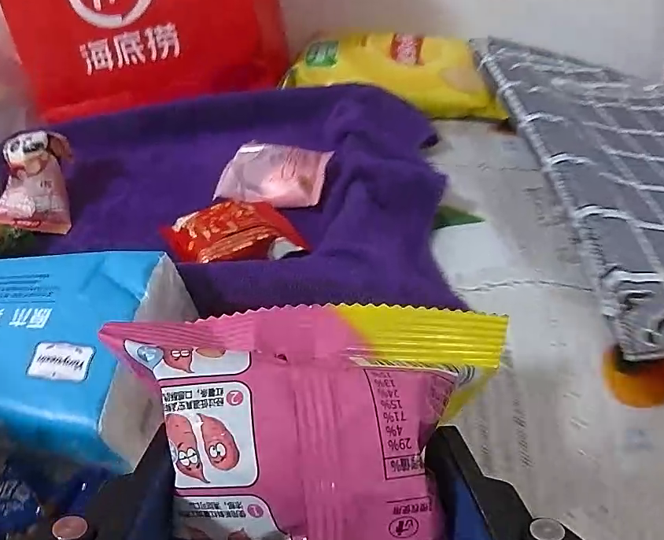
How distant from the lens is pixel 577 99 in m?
0.36

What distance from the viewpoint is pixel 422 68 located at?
37.3 cm

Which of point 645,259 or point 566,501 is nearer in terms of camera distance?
point 566,501

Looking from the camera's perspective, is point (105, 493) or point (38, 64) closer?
point (105, 493)

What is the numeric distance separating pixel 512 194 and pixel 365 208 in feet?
0.39

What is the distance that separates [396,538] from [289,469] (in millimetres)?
25

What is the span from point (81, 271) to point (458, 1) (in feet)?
1.38

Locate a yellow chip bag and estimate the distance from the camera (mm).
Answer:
(394, 67), 372 mm

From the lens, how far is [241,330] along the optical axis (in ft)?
0.37

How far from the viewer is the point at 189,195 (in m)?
0.32

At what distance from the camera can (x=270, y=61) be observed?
1.214 feet

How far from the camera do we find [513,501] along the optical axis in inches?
3.10

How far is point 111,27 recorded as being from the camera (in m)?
0.33

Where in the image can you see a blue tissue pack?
(24,350)

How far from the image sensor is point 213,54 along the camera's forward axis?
34.3cm

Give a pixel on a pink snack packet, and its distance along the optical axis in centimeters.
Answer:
(300, 468), 8.3 centimeters

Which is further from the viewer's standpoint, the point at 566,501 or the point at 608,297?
the point at 608,297

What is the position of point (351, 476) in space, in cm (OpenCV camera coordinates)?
(0.4, 3.8, 8.4)

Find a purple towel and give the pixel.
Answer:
(355, 153)

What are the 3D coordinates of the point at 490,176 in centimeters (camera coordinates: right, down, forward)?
(10.8, -6.4, 31.5)

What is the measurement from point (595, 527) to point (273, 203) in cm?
24.0
